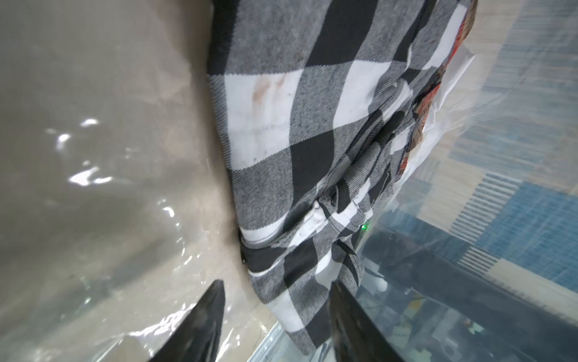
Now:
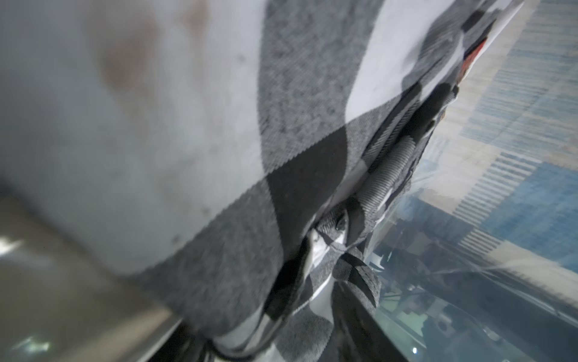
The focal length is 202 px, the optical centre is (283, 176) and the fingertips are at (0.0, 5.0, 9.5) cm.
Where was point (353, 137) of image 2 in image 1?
[338, 137]
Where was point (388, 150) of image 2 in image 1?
[364, 151]
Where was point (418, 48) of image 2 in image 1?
[373, 90]
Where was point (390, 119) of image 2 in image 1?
[363, 130]
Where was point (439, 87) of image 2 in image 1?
[396, 113]
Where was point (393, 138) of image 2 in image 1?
[367, 143]
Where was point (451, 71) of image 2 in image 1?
[404, 103]
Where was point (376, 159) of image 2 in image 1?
[356, 156]
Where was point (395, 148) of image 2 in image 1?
[368, 149]
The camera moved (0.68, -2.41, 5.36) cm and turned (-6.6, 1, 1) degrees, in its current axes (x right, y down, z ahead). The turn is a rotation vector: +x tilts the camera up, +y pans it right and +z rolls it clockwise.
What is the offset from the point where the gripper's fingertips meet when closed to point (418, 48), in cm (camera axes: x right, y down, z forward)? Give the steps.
In image 1: (373, 90)
Lens distortion: small
Without the rotation = (373, 90) rotated by (6.6, -1, -1) degrees = (372, 60)
Disparity in x = 372 - 418 = -46 px
Pixels from centre = 372 - 283 = 89 px
Depth = (focal length * move right - pixels from centre * move ahead) / disparity = (202 * 0.68 - 89 * 5.36) / (-46) = (137.36 - 477.04) / (-46) = -339.68 / (-46) = 7.4 cm
Right of the camera ≈ 5.0 cm
Down from the camera ≈ -4.4 cm
From the fingertips = (right, down, depth) - fingertips = (5.0, -4.4, 7.4) - (0.0, 5.0, 9.5) = (5.0, -9.4, -2.1) cm
Between the fingers? no
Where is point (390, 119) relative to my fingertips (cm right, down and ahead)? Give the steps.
In image 1: (363, 130)
Lens distortion: small
Without the rotation = (363, 130) rotated by (6.6, -1, -1) degrees = (361, 104)
Disparity in x = 361 - 390 = -29 px
Pixels from centre = 361 - 283 = 78 px
Depth = (focal length * move right - pixels from centre * move ahead) / disparity = (202 * 0.68 - 78 * 5.36) / (-29) = (137.36 - 418.08) / (-29) = -280.72 / (-29) = 9.7 cm
Right of the camera ≈ 5.2 cm
Down from the camera ≈ -2.6 cm
From the fingertips = (right, down, depth) - fingertips = (5.2, -2.6, 9.7) - (0.0, 5.0, 9.5) = (5.2, -7.6, 0.2) cm
Between the fingers? no
